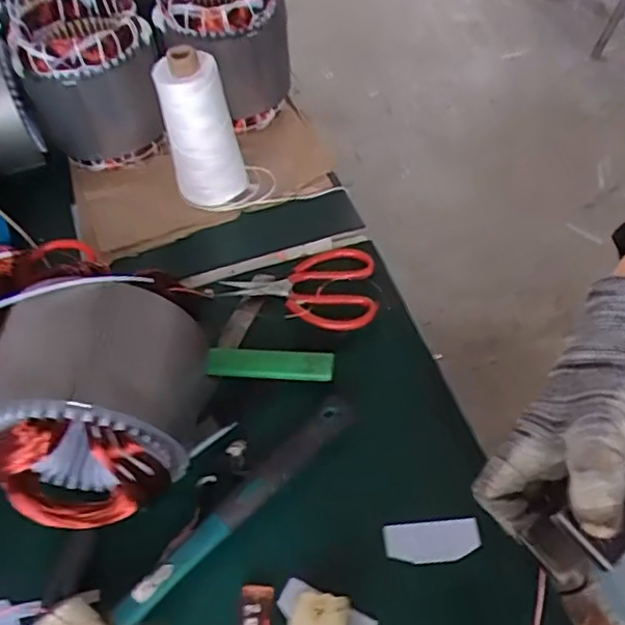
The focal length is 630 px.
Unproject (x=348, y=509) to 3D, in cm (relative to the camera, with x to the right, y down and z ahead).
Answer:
(2.8, 15.5, 49.3)

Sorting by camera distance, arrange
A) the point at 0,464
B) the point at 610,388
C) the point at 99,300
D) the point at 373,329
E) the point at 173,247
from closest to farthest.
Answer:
the point at 610,388
the point at 0,464
the point at 99,300
the point at 373,329
the point at 173,247

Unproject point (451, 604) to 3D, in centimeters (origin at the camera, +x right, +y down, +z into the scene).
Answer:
(10.0, 21.2, 45.4)

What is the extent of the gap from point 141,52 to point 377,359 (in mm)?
393

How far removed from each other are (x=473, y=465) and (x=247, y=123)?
504 millimetres

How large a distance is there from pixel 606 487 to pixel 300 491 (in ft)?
0.860

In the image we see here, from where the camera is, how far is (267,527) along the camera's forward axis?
0.482 metres

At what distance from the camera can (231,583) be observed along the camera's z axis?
0.458 m

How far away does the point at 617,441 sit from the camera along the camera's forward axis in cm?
29.3

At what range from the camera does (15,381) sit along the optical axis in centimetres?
42.6

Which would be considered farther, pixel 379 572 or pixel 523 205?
pixel 523 205

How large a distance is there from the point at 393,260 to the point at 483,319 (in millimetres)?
289

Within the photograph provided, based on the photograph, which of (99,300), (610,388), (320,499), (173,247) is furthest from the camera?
(173,247)

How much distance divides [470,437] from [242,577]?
0.212 m

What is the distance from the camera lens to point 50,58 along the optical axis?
2.067 feet

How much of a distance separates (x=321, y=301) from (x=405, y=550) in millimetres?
242

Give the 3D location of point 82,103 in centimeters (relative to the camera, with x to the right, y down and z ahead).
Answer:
(-24.4, -22.2, 66.5)

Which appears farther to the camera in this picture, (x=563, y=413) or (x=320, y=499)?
(x=320, y=499)

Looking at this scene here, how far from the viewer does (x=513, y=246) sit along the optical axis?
1.844 metres

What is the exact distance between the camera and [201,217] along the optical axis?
0.702 m

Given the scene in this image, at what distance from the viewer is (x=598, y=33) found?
2.141m

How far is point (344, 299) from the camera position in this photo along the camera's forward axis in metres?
0.611

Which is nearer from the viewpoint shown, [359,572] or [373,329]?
[359,572]
